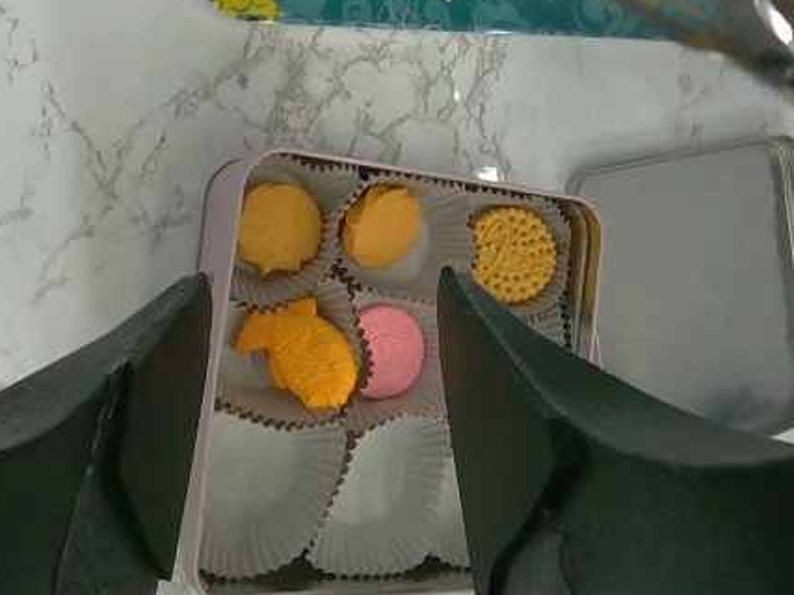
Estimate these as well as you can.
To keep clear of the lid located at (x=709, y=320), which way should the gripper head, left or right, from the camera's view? Left
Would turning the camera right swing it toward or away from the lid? Toward
